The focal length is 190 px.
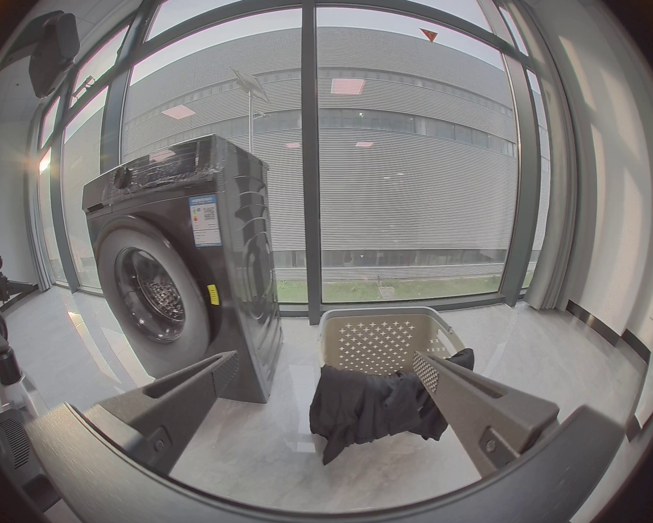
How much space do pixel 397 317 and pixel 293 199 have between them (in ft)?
2.484

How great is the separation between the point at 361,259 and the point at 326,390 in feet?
2.718

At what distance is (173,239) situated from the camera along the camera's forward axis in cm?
35.2

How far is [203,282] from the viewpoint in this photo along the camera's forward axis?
15.58 inches

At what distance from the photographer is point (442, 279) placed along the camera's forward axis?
45.42 inches

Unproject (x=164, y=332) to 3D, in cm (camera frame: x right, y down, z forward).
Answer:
(-52.6, 23.4, 46.6)

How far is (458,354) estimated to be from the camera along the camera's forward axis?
37.0 cm

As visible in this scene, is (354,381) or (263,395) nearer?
(354,381)

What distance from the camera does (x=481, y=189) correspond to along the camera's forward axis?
3.144 ft

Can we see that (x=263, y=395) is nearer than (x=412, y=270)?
Yes

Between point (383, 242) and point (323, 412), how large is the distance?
0.903 m

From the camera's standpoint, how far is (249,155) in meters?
0.475

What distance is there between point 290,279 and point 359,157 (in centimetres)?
79.8

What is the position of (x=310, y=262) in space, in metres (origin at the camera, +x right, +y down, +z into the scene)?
(-0.078, 0.005, 0.927)

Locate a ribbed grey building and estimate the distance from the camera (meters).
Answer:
[408, 191], 0.970 meters

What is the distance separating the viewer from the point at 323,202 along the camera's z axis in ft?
3.241

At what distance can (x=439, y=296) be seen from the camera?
1.195m

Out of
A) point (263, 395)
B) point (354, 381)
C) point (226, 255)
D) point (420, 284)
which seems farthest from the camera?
point (420, 284)
